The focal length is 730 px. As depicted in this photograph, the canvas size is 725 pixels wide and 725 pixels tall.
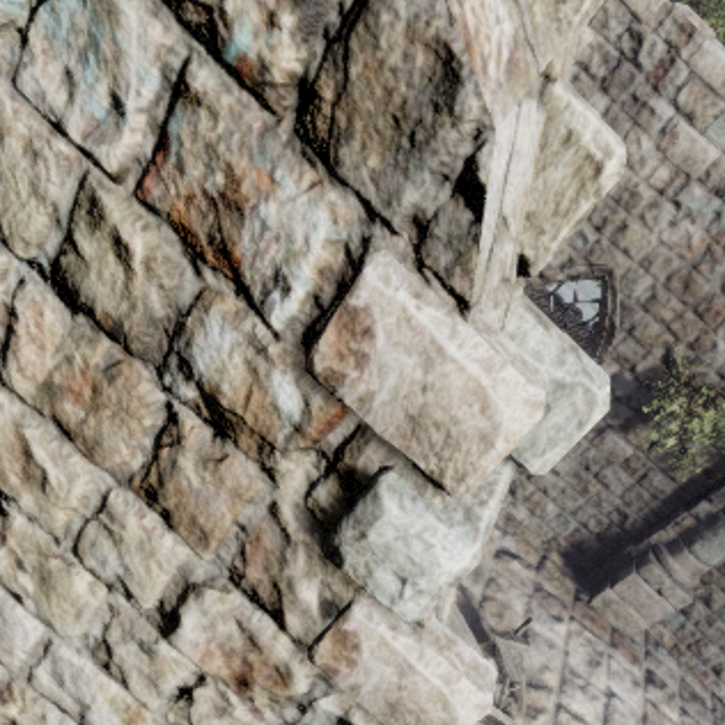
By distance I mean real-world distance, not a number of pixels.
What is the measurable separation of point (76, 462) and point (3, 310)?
51 centimetres

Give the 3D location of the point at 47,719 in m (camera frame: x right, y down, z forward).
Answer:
(-1.38, 1.56, 2.99)

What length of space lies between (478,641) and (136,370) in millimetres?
8816

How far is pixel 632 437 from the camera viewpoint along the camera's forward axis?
11650 mm

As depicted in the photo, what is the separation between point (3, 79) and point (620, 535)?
12.1m

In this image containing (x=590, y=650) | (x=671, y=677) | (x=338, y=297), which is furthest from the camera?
(x=671, y=677)

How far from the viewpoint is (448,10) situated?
1.61 m

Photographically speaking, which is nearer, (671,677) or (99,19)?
(99,19)

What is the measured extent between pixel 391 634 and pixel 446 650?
0.19 m

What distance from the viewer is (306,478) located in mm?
2126

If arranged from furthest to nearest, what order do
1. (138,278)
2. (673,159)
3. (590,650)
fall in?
(590,650), (673,159), (138,278)

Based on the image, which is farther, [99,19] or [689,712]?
[689,712]

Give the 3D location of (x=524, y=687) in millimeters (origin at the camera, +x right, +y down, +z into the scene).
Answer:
(2187, 4384, 9240)

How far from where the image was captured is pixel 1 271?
7.49 ft

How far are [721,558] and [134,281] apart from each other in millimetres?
11640

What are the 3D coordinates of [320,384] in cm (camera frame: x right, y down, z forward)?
(-11, 7, 199)

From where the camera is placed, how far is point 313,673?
236cm

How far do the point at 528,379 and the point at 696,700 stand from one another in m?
13.0

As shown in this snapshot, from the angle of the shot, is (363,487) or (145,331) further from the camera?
(145,331)

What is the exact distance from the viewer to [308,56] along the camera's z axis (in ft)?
5.74

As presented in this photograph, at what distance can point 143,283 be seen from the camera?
2119 millimetres

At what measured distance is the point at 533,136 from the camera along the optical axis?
1.93 meters

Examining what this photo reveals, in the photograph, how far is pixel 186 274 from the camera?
2.06 m
